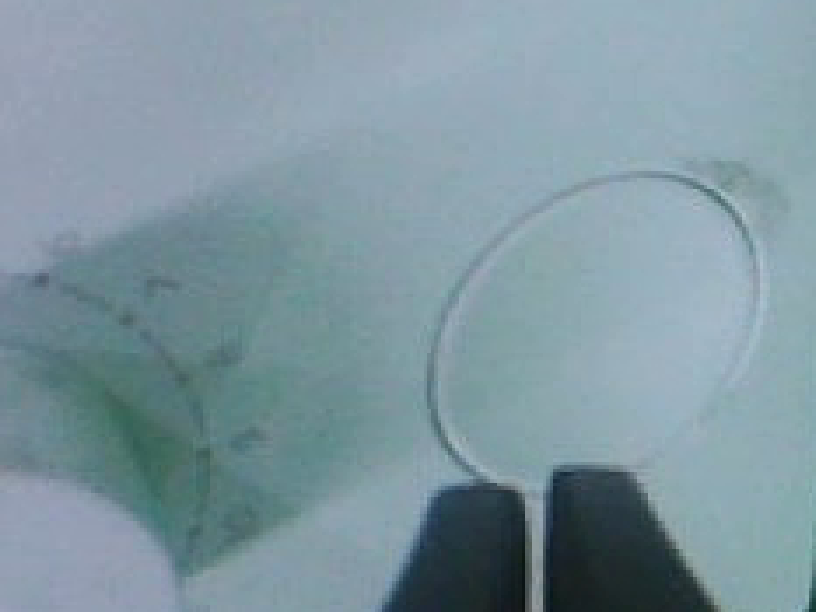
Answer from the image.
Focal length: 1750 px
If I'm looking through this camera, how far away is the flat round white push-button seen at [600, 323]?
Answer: 16 cm
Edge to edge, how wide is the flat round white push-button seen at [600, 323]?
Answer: 3 cm
